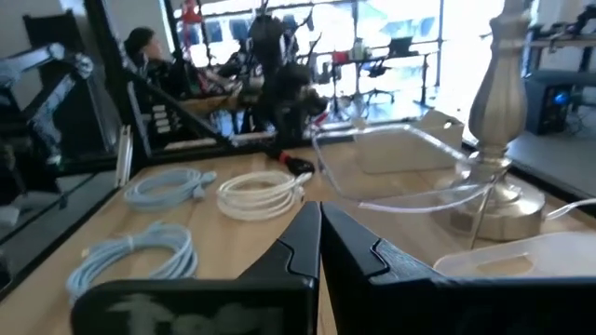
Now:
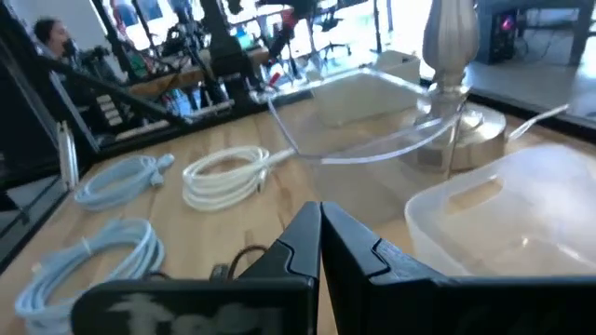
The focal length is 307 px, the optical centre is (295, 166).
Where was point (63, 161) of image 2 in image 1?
[120, 160]
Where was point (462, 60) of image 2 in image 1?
[506, 136]
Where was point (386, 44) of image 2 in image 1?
[431, 97]
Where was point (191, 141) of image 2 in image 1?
[234, 163]
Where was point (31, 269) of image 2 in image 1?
[81, 253]
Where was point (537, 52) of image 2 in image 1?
[592, 130]
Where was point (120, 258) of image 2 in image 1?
[159, 261]
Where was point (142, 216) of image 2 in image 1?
[182, 224]
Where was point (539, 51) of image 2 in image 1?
[594, 130]
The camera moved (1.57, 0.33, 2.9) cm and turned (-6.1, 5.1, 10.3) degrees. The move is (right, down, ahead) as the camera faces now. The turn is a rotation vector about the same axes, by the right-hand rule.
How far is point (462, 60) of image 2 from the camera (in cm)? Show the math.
In image 1: (506, 136)
Lens distortion: small
Corrected for the turn = (506, 136) rotated by (6.1, -5.1, -10.3) degrees = (461, 71)
Parallax in y = 71 - 60 = 11 px
Pixels from centre = 71 - 166 = -95 px
Depth = (focal length × move down - pixels from centre × move ahead) / parallax = (307 × 0.33 - (-95) × 2.9) / 11 = (101.31 - (-275.5)) / 11 = 376.81 / 11 = 34.3 cm
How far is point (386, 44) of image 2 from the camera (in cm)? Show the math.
In image 1: (431, 97)
Lens distortion: small
Corrected for the turn = (431, 97) rotated by (6.1, -5.1, -10.3) degrees = (386, 44)
Parallax in x = 386 - 386 = 0 px, too small to triangulate
Depth by eye ≈ 406.0 cm
